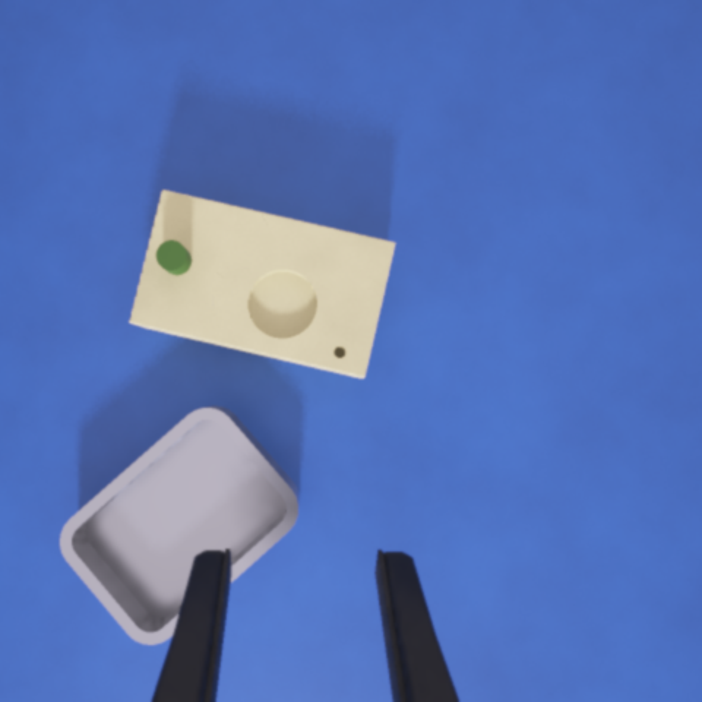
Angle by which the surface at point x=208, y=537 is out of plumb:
90°
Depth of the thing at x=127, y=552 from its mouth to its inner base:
1.5cm
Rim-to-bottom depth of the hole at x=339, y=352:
0.8cm
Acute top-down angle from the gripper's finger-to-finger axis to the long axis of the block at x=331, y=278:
13°
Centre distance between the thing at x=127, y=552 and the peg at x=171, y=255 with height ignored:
11.2cm
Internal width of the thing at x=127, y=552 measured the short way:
5.5cm
